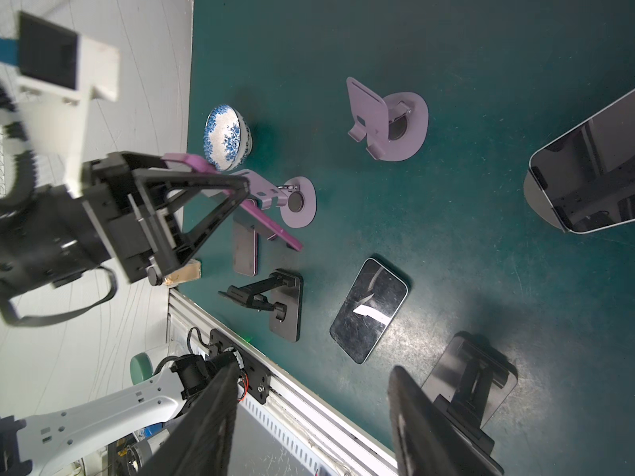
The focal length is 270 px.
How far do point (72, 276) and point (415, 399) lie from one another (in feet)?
0.760

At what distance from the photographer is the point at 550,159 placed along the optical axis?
230 mm

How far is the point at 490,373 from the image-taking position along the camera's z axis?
295mm

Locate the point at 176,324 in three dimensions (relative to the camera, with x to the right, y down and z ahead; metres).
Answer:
(-0.401, 0.227, 0.746)

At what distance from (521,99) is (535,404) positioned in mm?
304

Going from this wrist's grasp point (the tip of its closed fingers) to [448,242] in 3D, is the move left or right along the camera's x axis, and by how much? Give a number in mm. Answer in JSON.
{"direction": "right", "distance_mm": 165}

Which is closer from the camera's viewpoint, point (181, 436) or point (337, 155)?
point (181, 436)

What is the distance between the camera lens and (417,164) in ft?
1.165

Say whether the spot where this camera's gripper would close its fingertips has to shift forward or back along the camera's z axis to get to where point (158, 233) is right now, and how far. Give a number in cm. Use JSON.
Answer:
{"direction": "forward", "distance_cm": 8.6}

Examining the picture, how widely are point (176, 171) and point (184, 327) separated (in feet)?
2.139

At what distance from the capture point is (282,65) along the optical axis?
48.2 cm

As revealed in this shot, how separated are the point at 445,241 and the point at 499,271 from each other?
63 mm

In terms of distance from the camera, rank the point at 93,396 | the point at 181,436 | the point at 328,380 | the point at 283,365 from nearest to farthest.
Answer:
the point at 181,436
the point at 328,380
the point at 283,365
the point at 93,396

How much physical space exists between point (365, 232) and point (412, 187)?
0.088m

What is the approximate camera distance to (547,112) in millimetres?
279

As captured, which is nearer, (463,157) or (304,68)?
(463,157)

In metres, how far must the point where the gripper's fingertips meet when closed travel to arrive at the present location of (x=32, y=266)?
0.193

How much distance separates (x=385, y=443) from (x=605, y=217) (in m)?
0.368

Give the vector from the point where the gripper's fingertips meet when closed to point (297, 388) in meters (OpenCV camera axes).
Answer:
(-0.034, 0.207, 0.396)

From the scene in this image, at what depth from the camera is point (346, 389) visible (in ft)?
1.426

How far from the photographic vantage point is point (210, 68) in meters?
0.611

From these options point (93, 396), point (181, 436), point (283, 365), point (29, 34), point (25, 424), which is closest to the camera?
point (181, 436)

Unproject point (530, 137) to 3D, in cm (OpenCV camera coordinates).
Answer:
(22.5, -10.0, 28.8)

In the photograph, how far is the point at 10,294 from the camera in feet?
0.550

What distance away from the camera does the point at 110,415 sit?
1.174 ft

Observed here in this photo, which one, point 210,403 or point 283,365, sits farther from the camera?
point 283,365

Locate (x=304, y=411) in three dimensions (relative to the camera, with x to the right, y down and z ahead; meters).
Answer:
(-0.024, 0.291, 0.486)
